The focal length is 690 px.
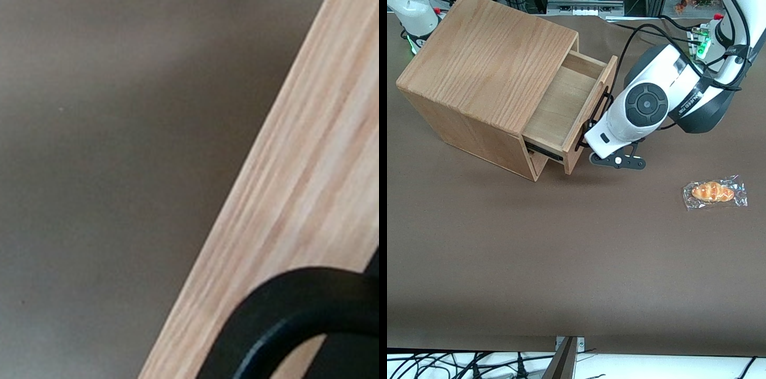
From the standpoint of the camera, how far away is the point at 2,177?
1.213 ft

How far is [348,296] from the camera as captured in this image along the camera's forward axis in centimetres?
13.8

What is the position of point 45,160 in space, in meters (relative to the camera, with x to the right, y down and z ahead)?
(-0.080, -0.016, 0.372)

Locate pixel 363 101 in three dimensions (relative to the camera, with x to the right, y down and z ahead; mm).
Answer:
(41, -21, 173)

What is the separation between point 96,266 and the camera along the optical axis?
0.415 metres

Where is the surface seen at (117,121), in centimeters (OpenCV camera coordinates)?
(-4.0, -3.7, 37.3)

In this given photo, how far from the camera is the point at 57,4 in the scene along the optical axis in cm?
33.3

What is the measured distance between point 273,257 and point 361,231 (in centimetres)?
2.9

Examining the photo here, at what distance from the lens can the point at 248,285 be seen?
0.638 feet

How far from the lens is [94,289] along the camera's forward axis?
423mm

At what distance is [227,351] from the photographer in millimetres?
137

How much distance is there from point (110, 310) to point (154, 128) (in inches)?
4.95

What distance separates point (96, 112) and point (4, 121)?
0.163 feet

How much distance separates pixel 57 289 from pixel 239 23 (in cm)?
18.9

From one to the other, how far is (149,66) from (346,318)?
0.248 metres

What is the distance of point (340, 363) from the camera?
0.156 metres

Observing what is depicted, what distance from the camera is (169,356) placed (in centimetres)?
21.3
